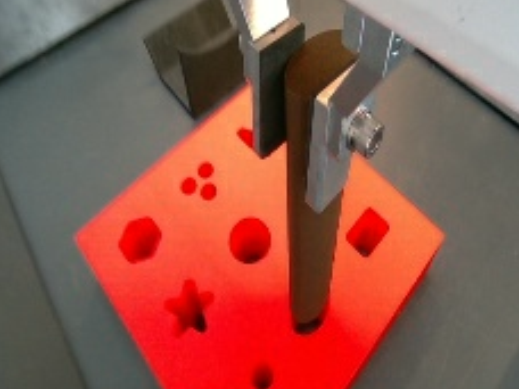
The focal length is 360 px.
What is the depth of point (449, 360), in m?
0.309
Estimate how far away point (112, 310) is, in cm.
33.5
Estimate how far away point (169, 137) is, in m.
0.428
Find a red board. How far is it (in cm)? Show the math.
Pixel: (192, 258)
Opposite edges: (143, 177), (349, 383)
Size in pixels = sqrt((349 - 143)^2 + (383 - 177)^2) = 291 px
Actual size: about 22.8 cm
Distance from the camera = focal length * actual size / size in pixels = 360 * 22.8 / 291 = 28.2 cm
